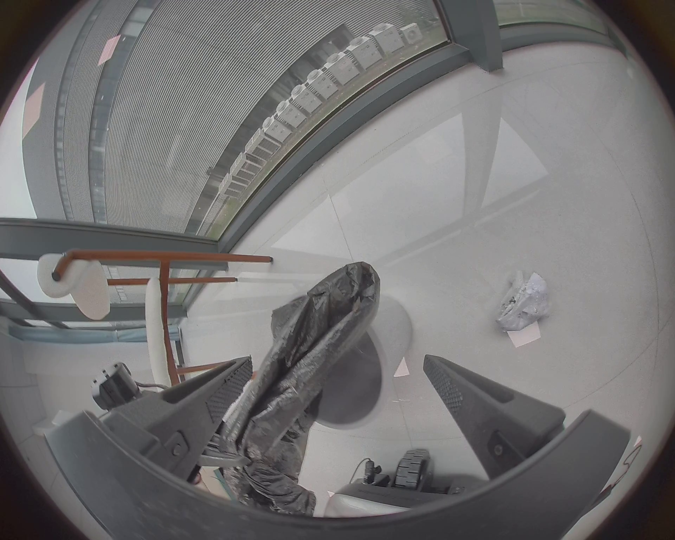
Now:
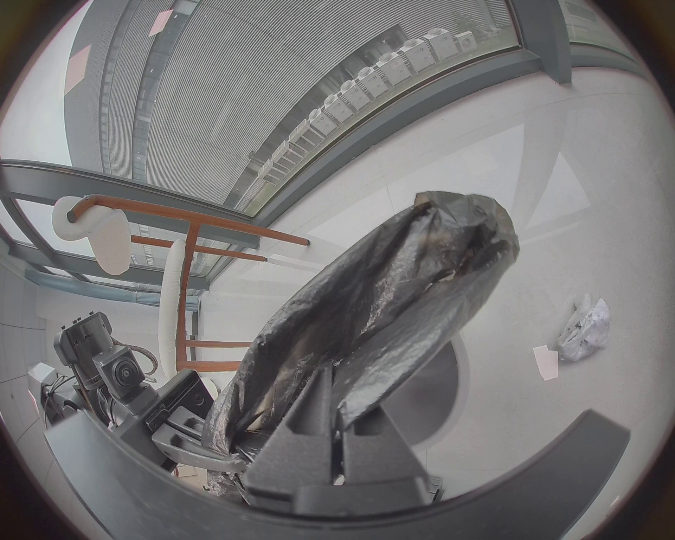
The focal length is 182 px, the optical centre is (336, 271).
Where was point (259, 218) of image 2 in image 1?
[223, 240]
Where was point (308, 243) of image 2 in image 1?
[271, 259]
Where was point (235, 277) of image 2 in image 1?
[210, 299]
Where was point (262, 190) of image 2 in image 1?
[221, 211]
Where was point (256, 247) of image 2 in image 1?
[225, 268]
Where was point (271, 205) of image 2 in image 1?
[232, 227]
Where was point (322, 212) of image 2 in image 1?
[279, 229]
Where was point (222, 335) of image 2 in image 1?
[208, 358]
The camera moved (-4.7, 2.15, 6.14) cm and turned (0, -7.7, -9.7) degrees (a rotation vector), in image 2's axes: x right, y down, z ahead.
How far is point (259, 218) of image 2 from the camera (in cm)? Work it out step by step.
Same point in image 1: (223, 240)
Lens distortion: too large to triangulate
Estimated depth ≈ 90.6 cm
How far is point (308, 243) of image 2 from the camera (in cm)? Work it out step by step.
Same point in image 1: (271, 259)
Lens distortion: small
With the camera's turn undone = (271, 259) rotated by (0, 7.7, 9.7) degrees = (300, 251)
Disparity in x = 300 − 308 = -8 px, too small to triangulate
Estimated depth ≈ 67.2 cm
